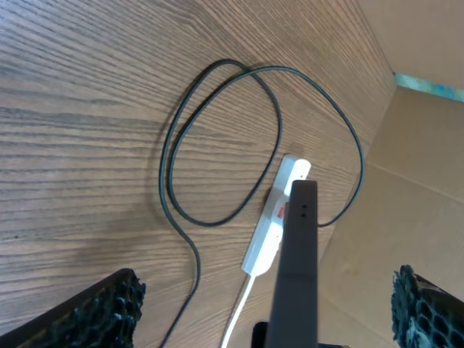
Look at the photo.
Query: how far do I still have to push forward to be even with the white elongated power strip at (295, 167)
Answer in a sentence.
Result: To be level with the white elongated power strip at (295, 167), the gripper must still advance 366 mm.
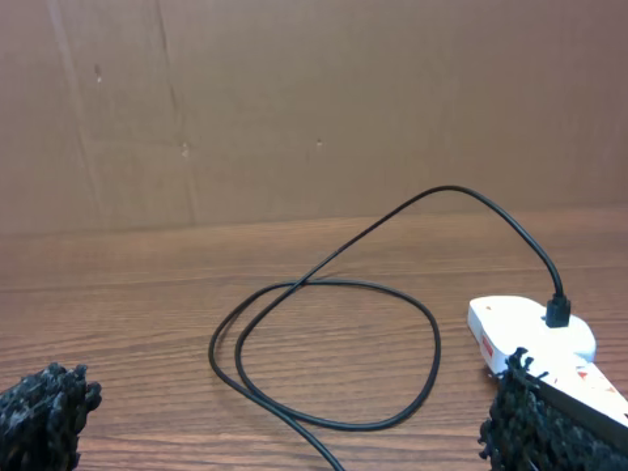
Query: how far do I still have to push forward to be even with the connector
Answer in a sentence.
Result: To be level with the connector, the gripper must still advance 172 mm.
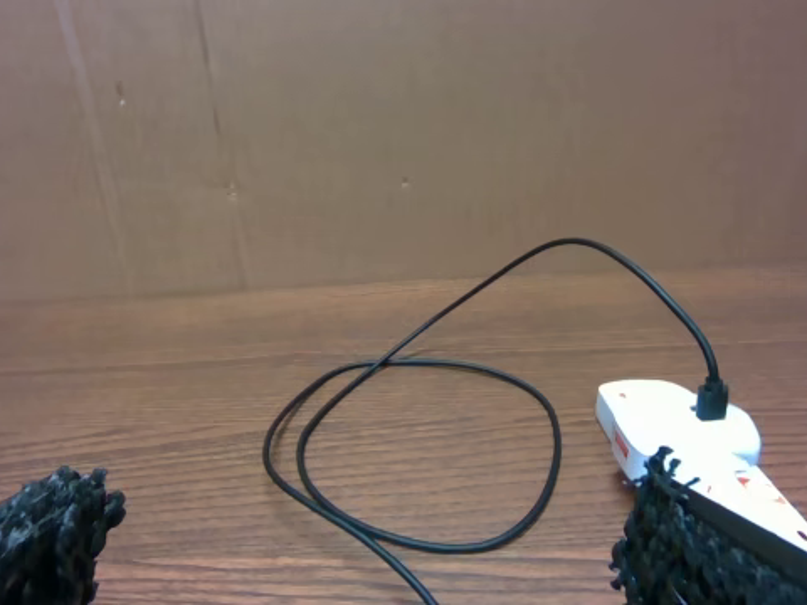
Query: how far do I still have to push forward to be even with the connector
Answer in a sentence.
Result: To be level with the connector, the gripper must still advance 173 mm.
